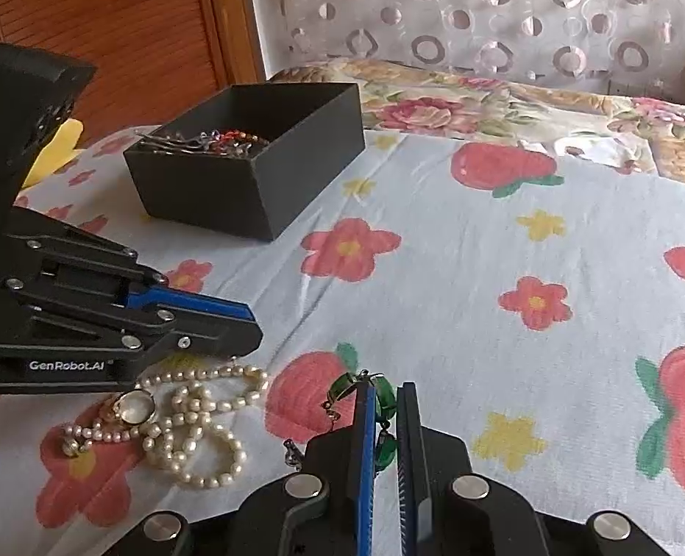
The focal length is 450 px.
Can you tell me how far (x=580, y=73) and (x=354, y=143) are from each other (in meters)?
1.854

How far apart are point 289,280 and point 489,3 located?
194.5 centimetres

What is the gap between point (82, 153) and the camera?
498 mm

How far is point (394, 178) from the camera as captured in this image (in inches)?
12.23

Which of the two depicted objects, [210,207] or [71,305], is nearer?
[71,305]

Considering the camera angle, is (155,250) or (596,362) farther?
(155,250)

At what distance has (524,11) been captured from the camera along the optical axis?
158.8 cm

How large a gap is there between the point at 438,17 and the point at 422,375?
2.038 meters

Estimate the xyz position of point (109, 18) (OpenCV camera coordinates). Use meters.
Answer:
(-0.601, -0.649, 0.895)

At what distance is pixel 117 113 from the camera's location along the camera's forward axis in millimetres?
1012

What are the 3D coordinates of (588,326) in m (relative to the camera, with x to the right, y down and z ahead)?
(0.113, 0.023, 0.187)

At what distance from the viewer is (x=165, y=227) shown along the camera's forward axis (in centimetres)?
30.9

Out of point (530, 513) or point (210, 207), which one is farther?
point (210, 207)

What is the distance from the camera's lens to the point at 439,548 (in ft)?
0.222

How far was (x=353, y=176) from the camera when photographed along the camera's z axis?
32.1 centimetres

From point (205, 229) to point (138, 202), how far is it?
9.9 centimetres

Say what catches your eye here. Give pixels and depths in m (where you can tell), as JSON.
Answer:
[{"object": "flowered pillow", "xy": [497, 92], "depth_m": 1.152}, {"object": "green-stone chain bracelet", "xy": [383, 400]}, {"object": "pearls", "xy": [190, 422], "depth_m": 0.175}]

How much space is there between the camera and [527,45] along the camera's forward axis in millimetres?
1683
